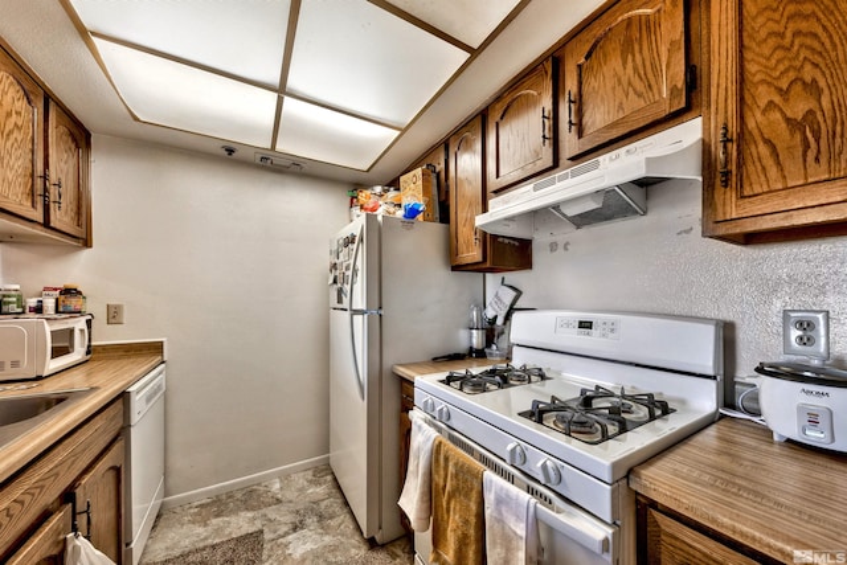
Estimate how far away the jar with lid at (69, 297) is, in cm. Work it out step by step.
Opposite edges: (70, 284), (70, 314)
True size ≈ 15.9 cm
Size in the image = 314 - 284 = 30 px
Focal length ≈ 330 px
Distance = focal length · true size / size in the image = 330 · 15.9 / 30 = 174.9 cm
